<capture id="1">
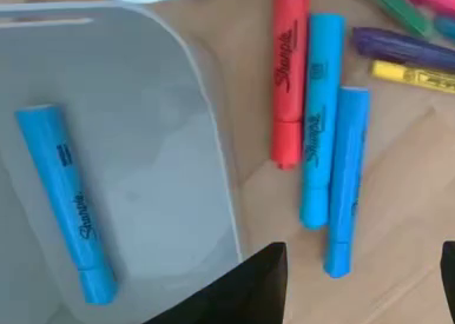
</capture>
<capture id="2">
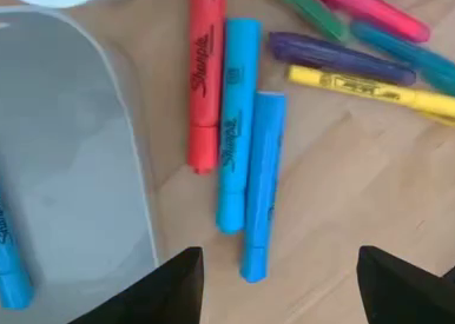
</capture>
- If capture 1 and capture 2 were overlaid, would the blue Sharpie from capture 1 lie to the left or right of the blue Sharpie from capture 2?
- right
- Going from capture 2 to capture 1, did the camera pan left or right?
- left
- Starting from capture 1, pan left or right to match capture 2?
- right
